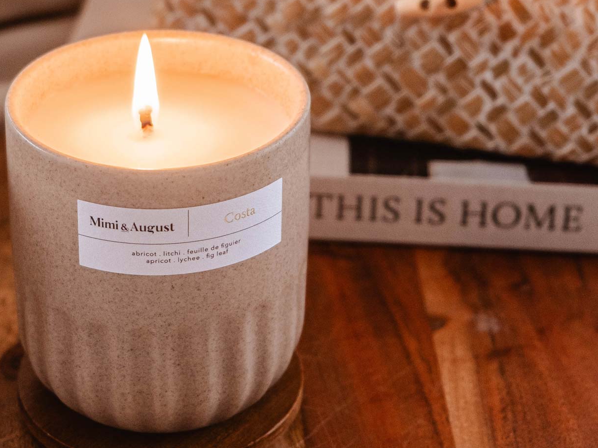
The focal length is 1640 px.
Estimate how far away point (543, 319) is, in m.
0.564
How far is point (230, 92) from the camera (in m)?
0.515
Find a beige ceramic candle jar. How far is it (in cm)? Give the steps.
Position in the image: (159, 227)
Edge pixels: (159, 32), (159, 430)
Span in pixels = 430 - 32 = 398 px
True span ≈ 11.5 cm
Distance = focal length * true span / span in pixels = 1640 * 11.5 / 398 = 47.4 cm
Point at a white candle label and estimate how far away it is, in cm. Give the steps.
Position in the image: (179, 234)
Edge pixels: (77, 245), (279, 223)
Span in pixels = sqrt((279 - 77)^2 + (245 - 223)^2) = 203 px
True span ≈ 5.6 cm
Distance = focal length * true span / span in pixels = 1640 * 5.6 / 203 = 45.2 cm
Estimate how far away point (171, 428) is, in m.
0.483
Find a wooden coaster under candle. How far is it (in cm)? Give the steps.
Position in the image: (159, 445)
Edge pixels: (33, 434), (290, 425)
Span in pixels = sqrt((290 - 33)^2 + (434 - 425)^2) = 257 px
True span ≈ 7.8 cm
Distance = focal length * true span / span in pixels = 1640 * 7.8 / 257 = 49.8 cm
